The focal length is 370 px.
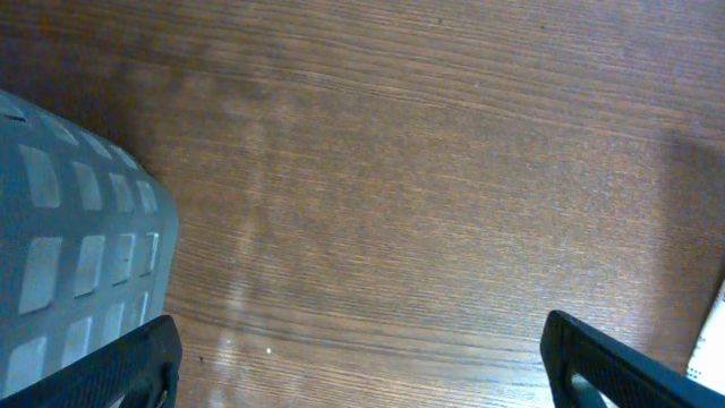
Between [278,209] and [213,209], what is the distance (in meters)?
0.043

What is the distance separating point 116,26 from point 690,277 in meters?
0.414

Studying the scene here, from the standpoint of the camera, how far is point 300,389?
235 millimetres

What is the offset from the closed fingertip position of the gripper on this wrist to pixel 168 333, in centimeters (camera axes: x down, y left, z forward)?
(-0.2, 4.7, -0.5)

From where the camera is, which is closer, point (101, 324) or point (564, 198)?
point (101, 324)

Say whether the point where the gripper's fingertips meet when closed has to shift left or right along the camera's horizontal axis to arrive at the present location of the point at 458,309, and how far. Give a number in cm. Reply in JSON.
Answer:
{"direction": "right", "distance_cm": 6.1}

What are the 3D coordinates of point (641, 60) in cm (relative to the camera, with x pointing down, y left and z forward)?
(-9.5, -18.3, 23.9)

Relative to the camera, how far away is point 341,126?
0.794ft

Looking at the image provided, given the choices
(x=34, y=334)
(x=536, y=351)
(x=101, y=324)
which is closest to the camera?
(x=34, y=334)

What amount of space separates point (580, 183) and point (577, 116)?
0.144 ft

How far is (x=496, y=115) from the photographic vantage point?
0.240 metres

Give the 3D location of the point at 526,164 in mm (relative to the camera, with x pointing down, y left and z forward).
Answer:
(-26, -105, 238)

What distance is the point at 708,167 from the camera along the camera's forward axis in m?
0.235

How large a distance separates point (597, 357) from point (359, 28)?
0.760 ft

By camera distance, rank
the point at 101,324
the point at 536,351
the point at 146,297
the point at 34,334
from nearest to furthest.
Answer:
the point at 34,334 < the point at 101,324 < the point at 146,297 < the point at 536,351

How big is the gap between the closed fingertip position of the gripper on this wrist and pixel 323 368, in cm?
15.9

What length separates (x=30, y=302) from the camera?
0.116 m

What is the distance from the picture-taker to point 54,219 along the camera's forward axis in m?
0.124

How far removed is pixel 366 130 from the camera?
0.241m

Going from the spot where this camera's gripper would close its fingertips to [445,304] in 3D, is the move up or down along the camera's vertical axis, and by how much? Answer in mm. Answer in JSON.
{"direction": "down", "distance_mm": 30}

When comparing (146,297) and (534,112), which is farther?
(534,112)

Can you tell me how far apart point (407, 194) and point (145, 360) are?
181 millimetres

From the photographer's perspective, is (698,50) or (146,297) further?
(698,50)

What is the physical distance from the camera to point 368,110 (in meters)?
0.242

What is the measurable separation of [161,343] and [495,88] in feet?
0.761

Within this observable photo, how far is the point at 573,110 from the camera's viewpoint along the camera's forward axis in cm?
23.9

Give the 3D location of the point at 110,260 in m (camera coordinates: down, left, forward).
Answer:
(0.024, 0.109, 0.157)
